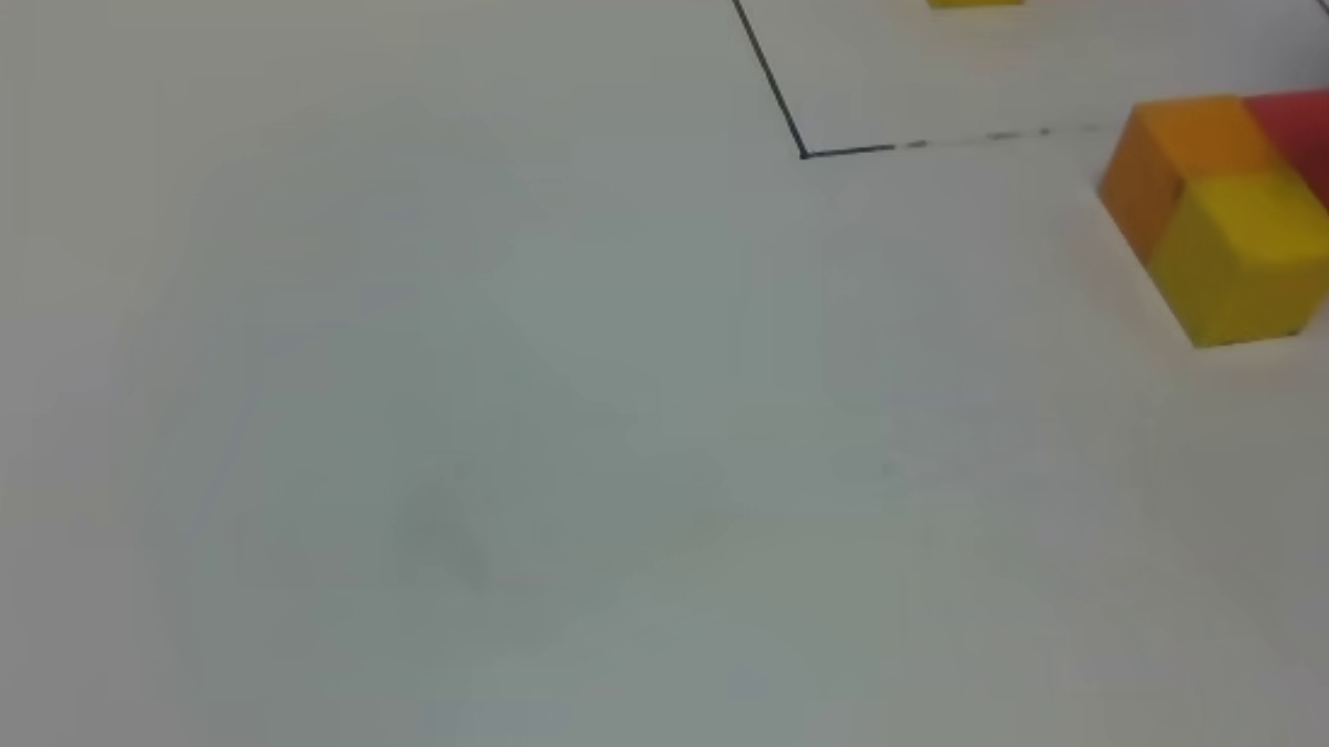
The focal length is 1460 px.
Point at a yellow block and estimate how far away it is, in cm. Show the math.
Location: (1245, 264)
Edges: (1240, 177), (1254, 339)
Apparent span = √((1254 − 1240)² + (339 − 177)²) = 163 px
Physical span ≈ 5.4 cm
Distance = focal length × physical span ÷ apparent span = 1460 × 5.4 ÷ 163 = 48.4 cm
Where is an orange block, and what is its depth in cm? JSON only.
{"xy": [1177, 143], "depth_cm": 50.5}
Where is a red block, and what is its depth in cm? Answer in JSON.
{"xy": [1306, 122], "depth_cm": 51.1}
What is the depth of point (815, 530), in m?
0.445
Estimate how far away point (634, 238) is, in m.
0.519
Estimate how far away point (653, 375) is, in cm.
47.9
